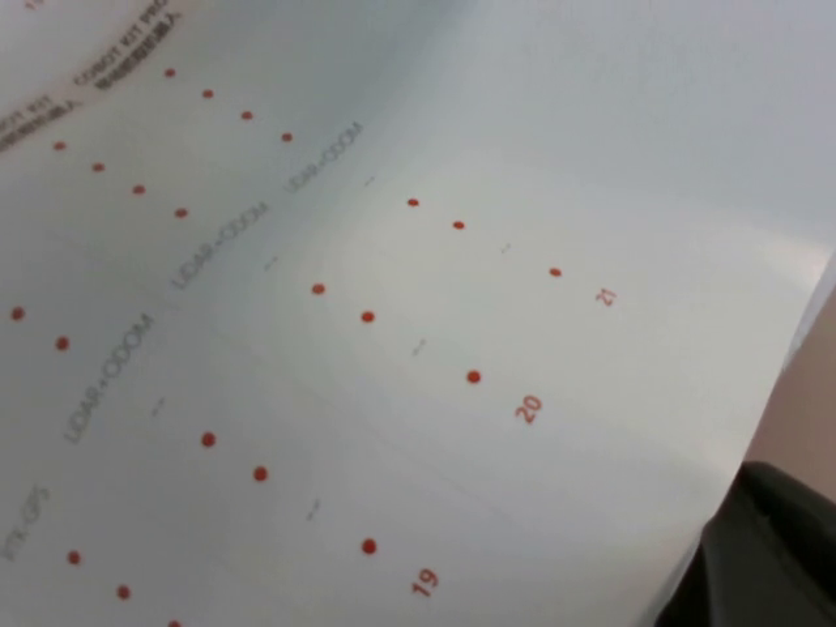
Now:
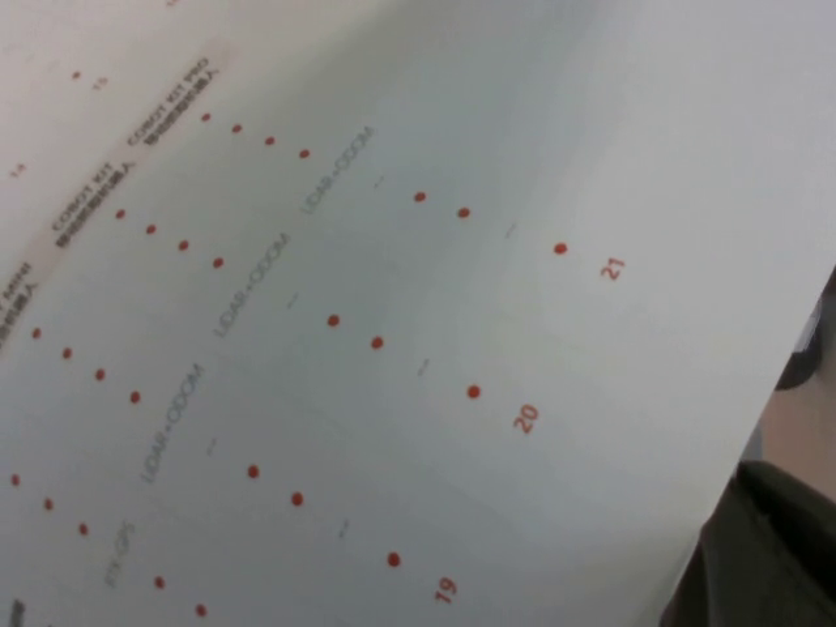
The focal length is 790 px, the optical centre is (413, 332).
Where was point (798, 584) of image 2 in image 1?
on the gripper
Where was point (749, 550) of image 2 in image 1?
on the gripper
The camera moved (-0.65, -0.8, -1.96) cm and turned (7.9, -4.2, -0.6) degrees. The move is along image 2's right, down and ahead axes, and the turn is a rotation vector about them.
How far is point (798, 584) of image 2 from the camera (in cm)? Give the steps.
Same point in image 1: it moves with the camera, so can't triangulate
Estimated depth ≈ 7.1 cm
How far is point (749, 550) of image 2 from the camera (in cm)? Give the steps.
Same point in image 1: it moves with the camera, so can't triangulate
Estimated depth ≈ 7.8 cm
